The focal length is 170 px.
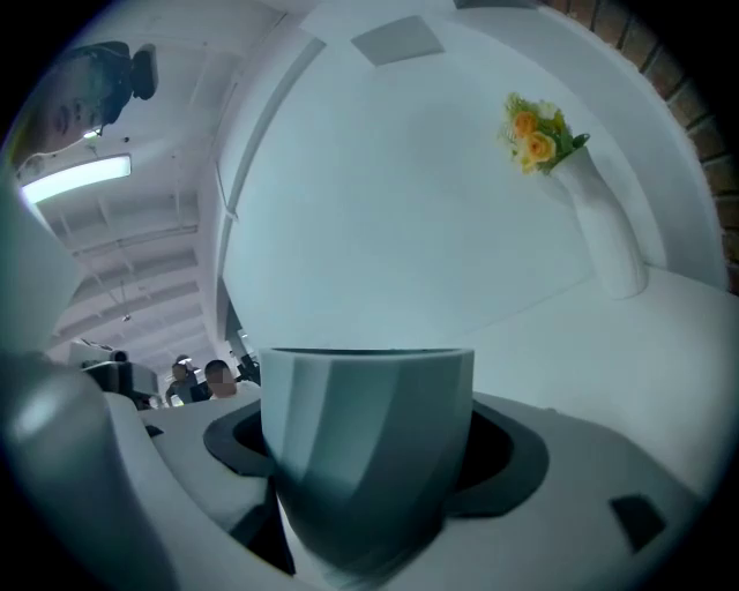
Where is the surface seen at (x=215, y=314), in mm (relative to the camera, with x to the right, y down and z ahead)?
(-2684, 285, 2416)

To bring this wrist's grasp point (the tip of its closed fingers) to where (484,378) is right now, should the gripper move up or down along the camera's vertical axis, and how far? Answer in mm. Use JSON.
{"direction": "down", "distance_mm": 189}

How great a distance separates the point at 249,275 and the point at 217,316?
7.541 feet

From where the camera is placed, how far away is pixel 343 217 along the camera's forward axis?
1.821 feet

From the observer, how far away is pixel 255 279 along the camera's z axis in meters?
1.084

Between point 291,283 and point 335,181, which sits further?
point 291,283

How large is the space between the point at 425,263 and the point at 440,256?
45mm

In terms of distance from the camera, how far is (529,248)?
0.304m

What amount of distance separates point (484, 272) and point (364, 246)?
35.7 cm

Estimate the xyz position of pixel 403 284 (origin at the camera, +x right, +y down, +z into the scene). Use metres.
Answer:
(0.098, -0.040, 0.512)

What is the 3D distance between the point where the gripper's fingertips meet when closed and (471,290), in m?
0.410

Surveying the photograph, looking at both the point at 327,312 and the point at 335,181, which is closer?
the point at 335,181

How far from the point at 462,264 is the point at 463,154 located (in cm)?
27.6

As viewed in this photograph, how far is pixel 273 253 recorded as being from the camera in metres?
0.860

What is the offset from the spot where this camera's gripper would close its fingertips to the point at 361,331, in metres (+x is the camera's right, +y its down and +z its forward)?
(-0.026, 0.077, 0.551)

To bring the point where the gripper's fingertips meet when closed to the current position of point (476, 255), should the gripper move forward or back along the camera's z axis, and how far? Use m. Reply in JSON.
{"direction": "forward", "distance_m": 0.274}

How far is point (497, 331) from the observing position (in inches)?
15.68

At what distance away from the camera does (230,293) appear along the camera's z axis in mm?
1605

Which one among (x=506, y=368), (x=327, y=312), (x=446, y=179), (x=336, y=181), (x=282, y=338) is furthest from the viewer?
(x=282, y=338)

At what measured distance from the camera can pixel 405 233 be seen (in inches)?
18.20

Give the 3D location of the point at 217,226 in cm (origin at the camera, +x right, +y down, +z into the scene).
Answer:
(-140.5, -65.5, 122.7)

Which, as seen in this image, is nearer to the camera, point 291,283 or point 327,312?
point 327,312

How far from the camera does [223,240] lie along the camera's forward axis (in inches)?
48.97

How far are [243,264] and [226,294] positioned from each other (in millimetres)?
1438

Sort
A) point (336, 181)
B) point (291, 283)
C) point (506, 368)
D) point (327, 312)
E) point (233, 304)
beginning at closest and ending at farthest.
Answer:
point (506, 368) → point (336, 181) → point (327, 312) → point (291, 283) → point (233, 304)

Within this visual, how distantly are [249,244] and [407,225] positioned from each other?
1.081 metres

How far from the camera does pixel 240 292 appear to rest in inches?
53.61
